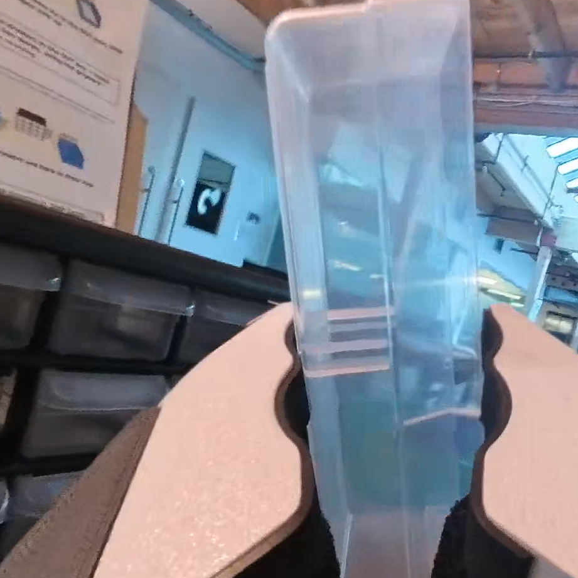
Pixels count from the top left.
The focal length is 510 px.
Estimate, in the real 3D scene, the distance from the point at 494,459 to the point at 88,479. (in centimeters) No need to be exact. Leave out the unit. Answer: 6
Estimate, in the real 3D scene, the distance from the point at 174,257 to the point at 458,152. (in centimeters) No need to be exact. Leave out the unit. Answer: 18
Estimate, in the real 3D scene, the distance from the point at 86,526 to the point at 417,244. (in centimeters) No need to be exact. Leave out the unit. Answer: 7
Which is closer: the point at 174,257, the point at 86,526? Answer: point at 86,526
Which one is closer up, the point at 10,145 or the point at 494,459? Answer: point at 494,459
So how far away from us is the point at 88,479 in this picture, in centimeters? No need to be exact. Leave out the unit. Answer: 8
